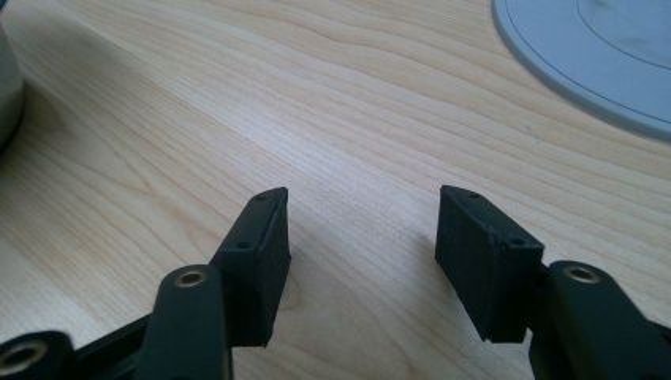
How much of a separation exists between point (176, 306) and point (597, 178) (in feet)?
0.46

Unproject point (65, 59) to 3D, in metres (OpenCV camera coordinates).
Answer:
(-0.127, -0.062, 0.161)

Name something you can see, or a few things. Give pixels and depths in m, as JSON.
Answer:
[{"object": "lid", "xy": [602, 54], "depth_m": 0.153}]

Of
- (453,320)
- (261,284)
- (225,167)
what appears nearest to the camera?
(261,284)

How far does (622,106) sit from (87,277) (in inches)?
8.02

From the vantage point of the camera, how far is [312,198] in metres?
0.12

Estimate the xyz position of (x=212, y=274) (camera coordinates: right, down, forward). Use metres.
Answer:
(-0.022, 0.015, 0.062)

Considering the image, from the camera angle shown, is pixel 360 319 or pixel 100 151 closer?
pixel 360 319

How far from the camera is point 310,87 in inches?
5.89

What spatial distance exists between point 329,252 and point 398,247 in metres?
0.02

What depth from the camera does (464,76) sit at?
0.15m

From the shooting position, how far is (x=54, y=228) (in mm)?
115

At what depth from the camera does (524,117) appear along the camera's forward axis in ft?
0.46

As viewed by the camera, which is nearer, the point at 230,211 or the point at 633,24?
the point at 230,211

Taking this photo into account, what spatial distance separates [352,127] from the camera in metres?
0.14

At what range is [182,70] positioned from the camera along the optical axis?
0.16 m

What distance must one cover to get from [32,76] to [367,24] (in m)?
0.16

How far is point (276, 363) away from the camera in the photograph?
0.09m
